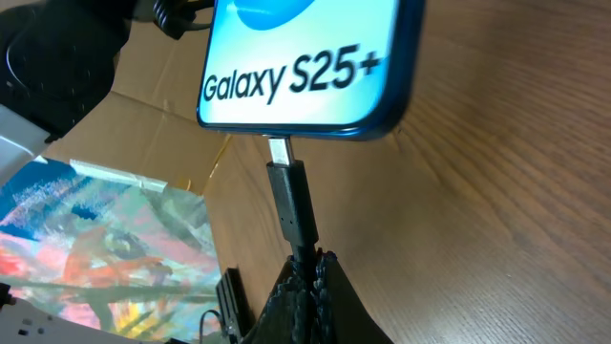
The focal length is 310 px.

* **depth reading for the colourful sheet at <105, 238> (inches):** 36
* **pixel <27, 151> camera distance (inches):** 7
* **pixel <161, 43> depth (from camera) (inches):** 27
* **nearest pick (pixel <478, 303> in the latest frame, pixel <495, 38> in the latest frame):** pixel <478, 303> in the latest frame
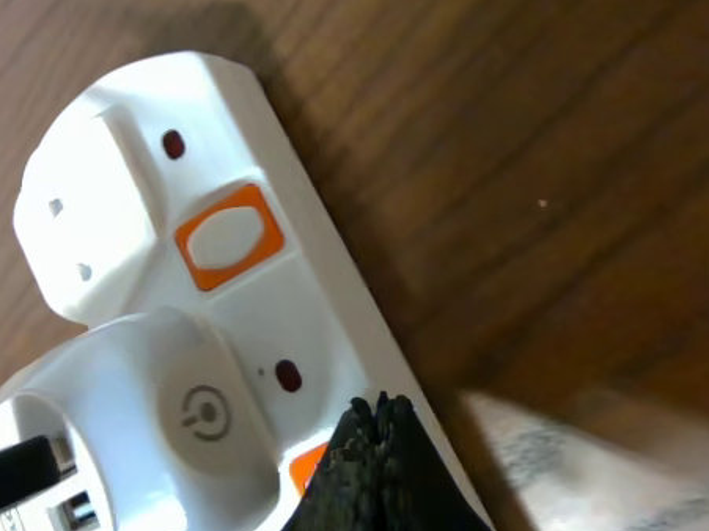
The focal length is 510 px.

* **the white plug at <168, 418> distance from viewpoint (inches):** 3
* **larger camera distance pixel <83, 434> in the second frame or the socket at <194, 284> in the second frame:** socket at <194, 284> in the second frame
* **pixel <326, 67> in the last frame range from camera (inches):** 5
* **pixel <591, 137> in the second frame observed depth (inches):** 4
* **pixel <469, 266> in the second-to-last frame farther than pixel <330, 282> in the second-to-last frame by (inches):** 8
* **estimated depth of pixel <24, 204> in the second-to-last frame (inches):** 30
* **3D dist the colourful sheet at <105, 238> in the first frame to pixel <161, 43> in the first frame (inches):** 23
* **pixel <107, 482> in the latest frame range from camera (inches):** 3
